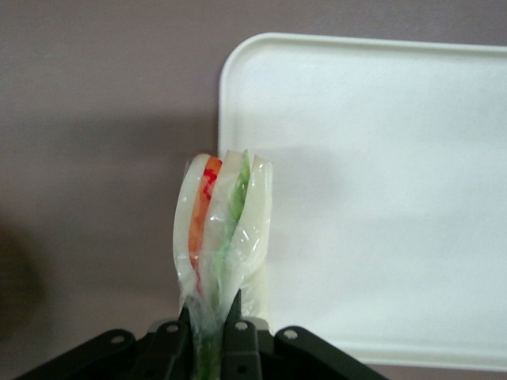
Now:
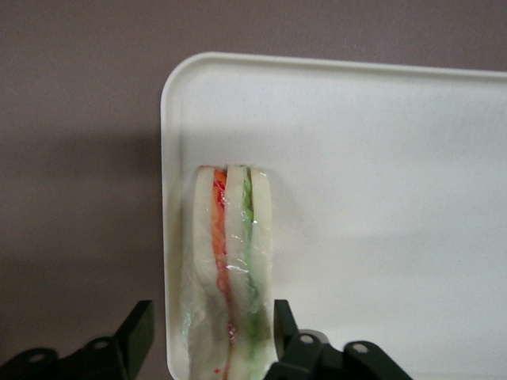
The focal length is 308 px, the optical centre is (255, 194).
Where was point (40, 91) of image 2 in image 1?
[108, 71]
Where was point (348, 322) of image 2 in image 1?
[387, 292]
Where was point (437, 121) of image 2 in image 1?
[485, 99]
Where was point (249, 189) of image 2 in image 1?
moved
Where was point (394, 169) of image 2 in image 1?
[439, 146]
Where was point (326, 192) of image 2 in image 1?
[372, 168]
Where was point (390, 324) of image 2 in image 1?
[426, 295]
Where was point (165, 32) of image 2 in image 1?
[225, 13]
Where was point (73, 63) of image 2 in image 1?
[138, 44]
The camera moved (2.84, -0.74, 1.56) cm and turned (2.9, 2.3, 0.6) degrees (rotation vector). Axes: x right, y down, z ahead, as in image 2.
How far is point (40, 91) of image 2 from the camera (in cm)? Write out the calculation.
Match in image 1: (108, 71)
Lens distortion: small
With the camera's turn undone = (108, 71) rotated by (-2.9, -2.3, -0.6) degrees = (94, 88)
Disparity in x = 94 − 40 = 54 px
Pixels from centre = 94 − 255 = -161 px
Depth = (focal length × move right − pixels from centre × move ahead) / disparity = (308 × 2.84 − (-161) × 1.56) / 54 = (874.72 − (-251.16)) / 54 = 1125.88 / 54 = 20.8 cm
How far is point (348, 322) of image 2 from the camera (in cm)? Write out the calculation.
Match in image 1: (387, 292)
Lens distortion: small
With the camera's turn undone = (387, 292) rotated by (-2.9, -2.3, -0.6) degrees = (376, 306)
Disparity in x = 376 − 348 = 28 px
Pixels from centre = 376 − 255 = 121 px
Depth = (focal length × move right − pixels from centre × move ahead) / disparity = (308 × 2.84 − 121 × 1.56) / 28 = (874.72 − 188.76) / 28 = 685.96 / 28 = 24.5 cm
